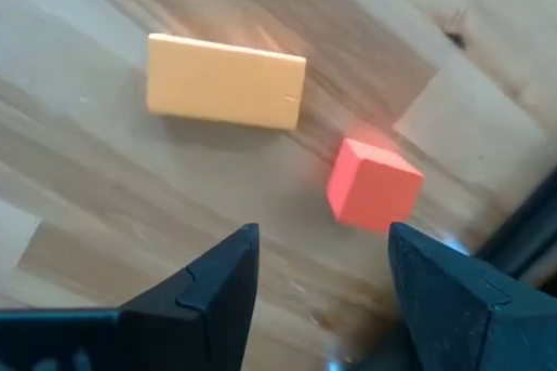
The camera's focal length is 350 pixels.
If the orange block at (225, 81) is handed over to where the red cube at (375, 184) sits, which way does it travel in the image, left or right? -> Right.
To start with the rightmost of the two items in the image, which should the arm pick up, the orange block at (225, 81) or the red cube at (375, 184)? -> The red cube.
